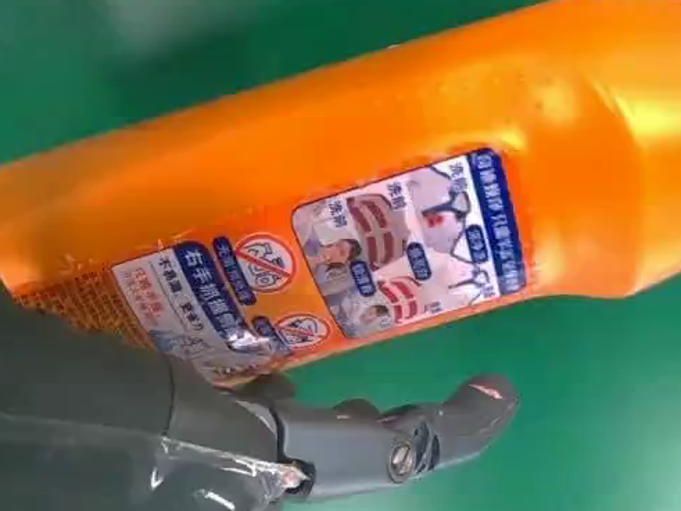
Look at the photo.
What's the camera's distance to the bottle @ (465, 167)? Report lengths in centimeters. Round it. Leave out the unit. 14
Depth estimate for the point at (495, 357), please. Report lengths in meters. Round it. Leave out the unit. 0.25
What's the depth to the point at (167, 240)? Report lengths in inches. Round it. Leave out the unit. 6
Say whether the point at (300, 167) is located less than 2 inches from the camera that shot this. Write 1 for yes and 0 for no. 0
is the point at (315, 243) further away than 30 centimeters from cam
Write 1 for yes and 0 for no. 0
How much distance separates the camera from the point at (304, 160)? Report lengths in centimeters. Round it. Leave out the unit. 14
